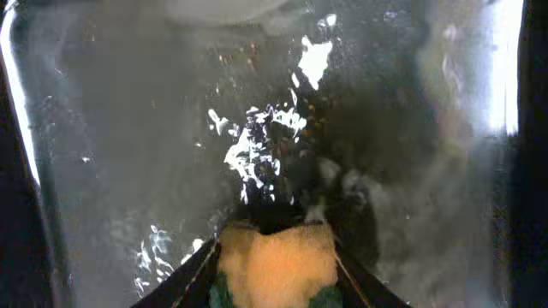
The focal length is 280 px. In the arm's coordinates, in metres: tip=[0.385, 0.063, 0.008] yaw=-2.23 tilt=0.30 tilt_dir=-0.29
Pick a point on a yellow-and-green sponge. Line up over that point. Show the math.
Yellow-and-green sponge: at (274, 262)
Spot straight below the gripper: (270, 254)
Offset right in the picture ≈ 0.003 m
Offset up in the picture ≈ 0.006 m, ignoring height (the point only appears below the landing spot because of the viewpoint)
Picture right, in the arm's axes = (cos(yaw), sin(yaw)) = (cos(-2.23), sin(-2.23)) = (-0.612, -0.790)
Picture up, in the arm's axes = (-sin(yaw), cos(yaw)) = (0.790, -0.612)
Move = offset right × picture right + offset up × picture up = 0.003 × (-0.612, -0.790) + 0.006 × (0.790, -0.612) = (0.003, -0.006) m
New position = tip + move = (0.385, 0.063) + (0.003, -0.006) = (0.388, 0.057) m
Distance to move = √(0.003² + (-0.006)²) = 0.007 m
Already lined up (within 0.02 m)? 0.007 < 0.02, so yes
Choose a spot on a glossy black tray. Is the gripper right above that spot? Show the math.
Glossy black tray: at (128, 128)
Spot straight below the gripper: (270, 254)
Offset right in the picture ≈ -0.054 m
Offset up in the picture ≈ 0.042 m
Picture right, in the arm's axes = (cos(yaw), sin(yaw)) = (cos(-2.23), sin(-2.23)) = (-0.612, -0.790)
Picture up, in the arm's axes = (-sin(yaw), cos(yaw)) = (0.790, -0.612)
Move = offset right × picture right + offset up × picture up = -0.054 × (-0.612, -0.790) + 0.042 × (0.790, -0.612) = (0.066, 0.017) m
New position = tip + move = (0.385, 0.063) + (0.066, 0.017) = (0.451, 0.080) m
Distance to move = √(0.066² + 0.017²) = 0.068 m
Lined up (within 0.02 m)? 0.068 ≥ 0.02, so no
